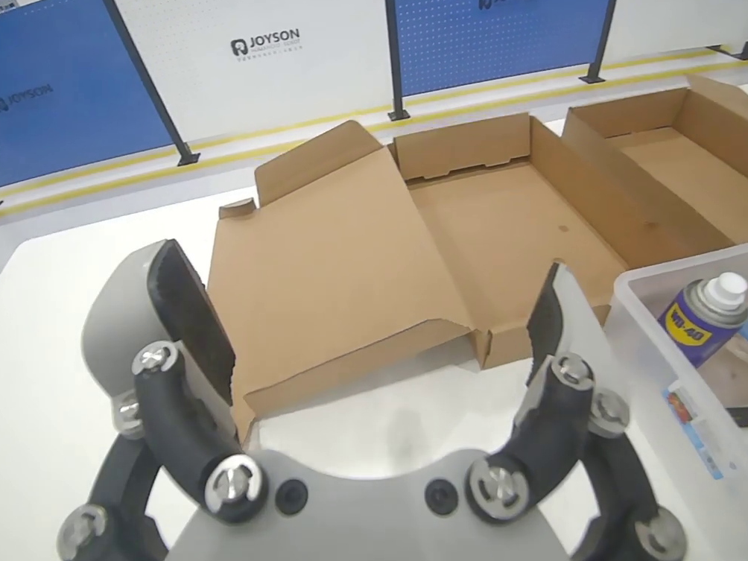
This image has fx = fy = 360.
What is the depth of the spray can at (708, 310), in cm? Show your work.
Real size ≈ 4.4 cm
Opposite edges: (686, 286), (732, 336)
Size in the image = √((732 − 686)² + (336 − 286)²) = 68 px
Distance = focal length × real size / size in the image = 360 × 4.4 / 68 = 23.3 cm
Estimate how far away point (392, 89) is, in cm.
238.2
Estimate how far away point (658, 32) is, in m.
2.38
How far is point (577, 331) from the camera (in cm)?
9.3
